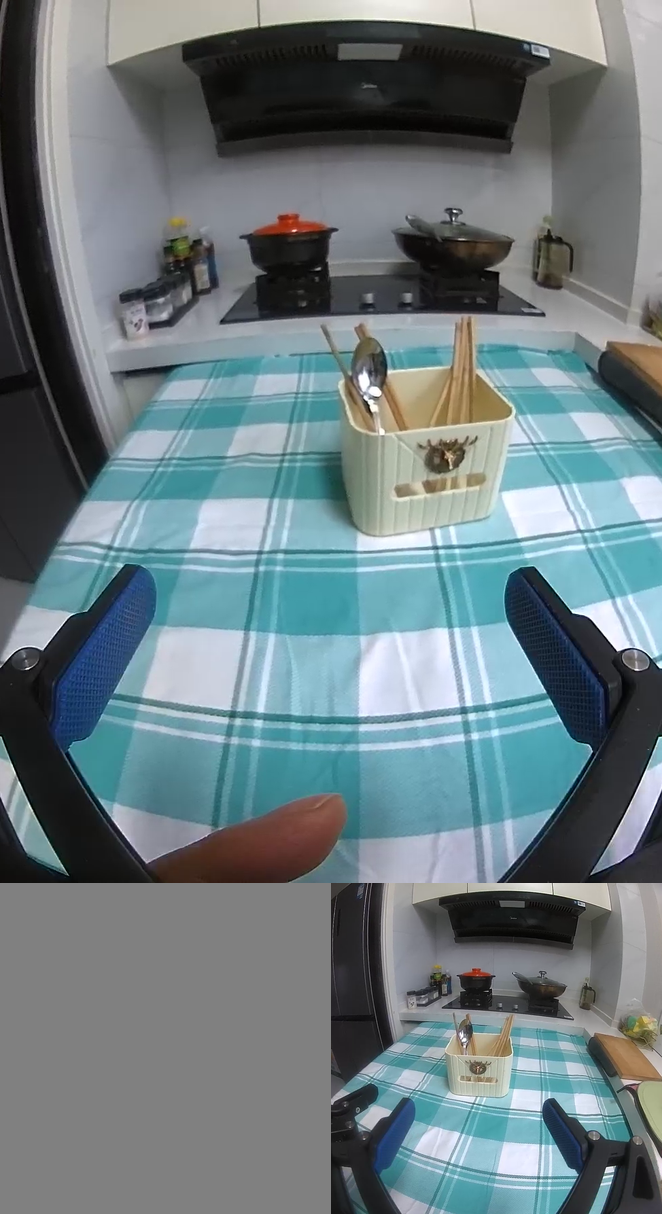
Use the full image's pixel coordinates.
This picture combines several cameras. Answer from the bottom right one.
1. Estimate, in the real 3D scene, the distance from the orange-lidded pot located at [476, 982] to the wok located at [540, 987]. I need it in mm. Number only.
380
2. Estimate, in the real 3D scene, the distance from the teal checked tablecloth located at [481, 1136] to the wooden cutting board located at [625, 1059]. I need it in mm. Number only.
518
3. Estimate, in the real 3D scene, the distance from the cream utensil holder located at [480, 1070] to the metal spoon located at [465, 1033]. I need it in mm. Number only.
123
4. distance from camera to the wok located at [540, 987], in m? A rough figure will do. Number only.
0.86
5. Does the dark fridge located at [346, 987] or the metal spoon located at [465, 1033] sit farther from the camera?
dark fridge
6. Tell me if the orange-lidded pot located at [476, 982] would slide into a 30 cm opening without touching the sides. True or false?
true
